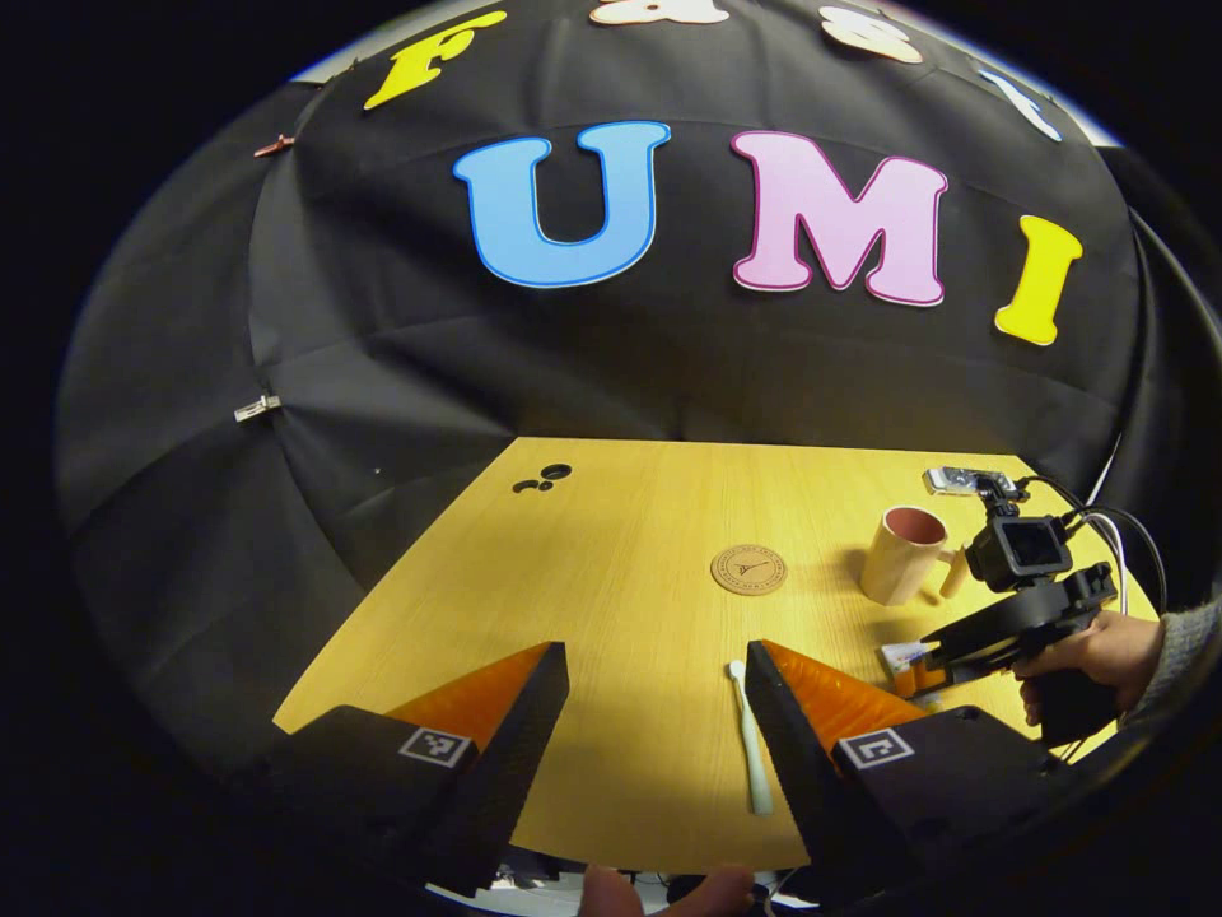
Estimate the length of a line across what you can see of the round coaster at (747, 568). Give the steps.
Actual size ≈ 9.0 cm
Edge pixels: (710, 569), (786, 569)
Apparent size = 786 - 710 = 76 px
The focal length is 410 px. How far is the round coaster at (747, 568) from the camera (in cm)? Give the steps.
Distance from the camera = focal length · actual size / apparent size = 410 · 9.0 / 76 = 48.6 cm
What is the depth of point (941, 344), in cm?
53.6
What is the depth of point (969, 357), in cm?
53.1
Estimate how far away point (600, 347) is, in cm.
64.3
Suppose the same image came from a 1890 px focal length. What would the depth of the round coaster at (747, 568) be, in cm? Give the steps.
Distance from the camera = focal length · actual size / apparent size = 1890 · 9.0 / 76 = 223.8 cm
